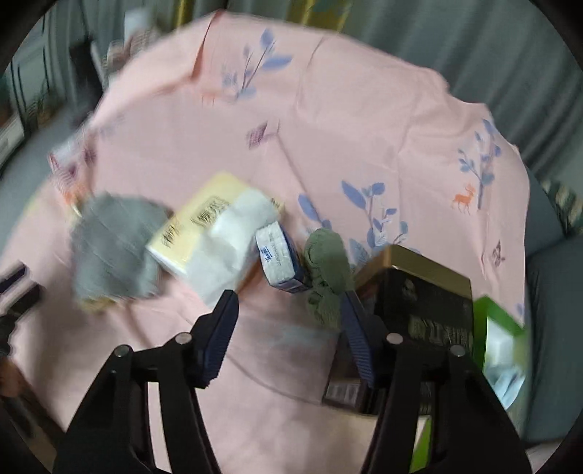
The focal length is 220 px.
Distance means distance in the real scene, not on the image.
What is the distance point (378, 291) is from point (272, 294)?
0.356 feet

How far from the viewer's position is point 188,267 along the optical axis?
16.8 cm

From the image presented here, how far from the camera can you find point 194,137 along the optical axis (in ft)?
1.053

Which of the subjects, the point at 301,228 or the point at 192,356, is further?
the point at 301,228

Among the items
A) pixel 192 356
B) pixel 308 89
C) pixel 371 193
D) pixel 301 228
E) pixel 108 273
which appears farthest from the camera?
pixel 308 89

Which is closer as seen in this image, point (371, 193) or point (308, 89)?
point (371, 193)

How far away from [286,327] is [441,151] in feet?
1.509

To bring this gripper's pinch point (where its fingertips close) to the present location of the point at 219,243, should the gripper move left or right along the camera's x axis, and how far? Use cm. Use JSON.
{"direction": "left", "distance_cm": 6.3}

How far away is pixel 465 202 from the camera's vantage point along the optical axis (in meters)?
0.370

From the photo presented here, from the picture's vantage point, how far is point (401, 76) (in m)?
0.348

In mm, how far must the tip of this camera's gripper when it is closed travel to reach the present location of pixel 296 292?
97

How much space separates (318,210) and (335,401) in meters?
0.229

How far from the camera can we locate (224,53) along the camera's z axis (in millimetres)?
367

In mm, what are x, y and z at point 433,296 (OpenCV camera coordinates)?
(117, 48, 156)

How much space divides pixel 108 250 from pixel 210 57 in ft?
1.614

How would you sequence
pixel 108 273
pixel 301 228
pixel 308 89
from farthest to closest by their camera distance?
pixel 308 89, pixel 301 228, pixel 108 273

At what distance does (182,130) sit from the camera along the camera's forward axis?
326 millimetres

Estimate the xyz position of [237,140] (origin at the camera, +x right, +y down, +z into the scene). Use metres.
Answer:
(-0.091, -0.161, 0.335)

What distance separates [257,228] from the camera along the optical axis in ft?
0.647

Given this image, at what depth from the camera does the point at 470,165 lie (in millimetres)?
361

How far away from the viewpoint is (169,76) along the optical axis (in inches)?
14.47

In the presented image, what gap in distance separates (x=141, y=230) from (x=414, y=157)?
486 mm

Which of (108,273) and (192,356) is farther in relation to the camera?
(108,273)

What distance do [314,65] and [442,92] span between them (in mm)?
296

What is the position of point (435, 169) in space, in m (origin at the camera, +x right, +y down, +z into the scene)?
(0.301, -0.147, 0.389)

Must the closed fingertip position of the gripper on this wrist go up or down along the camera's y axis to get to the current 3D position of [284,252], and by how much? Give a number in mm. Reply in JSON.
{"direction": "up", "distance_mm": 26}

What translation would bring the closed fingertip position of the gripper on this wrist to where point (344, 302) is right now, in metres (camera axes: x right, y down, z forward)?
(0.025, -0.005, -0.020)
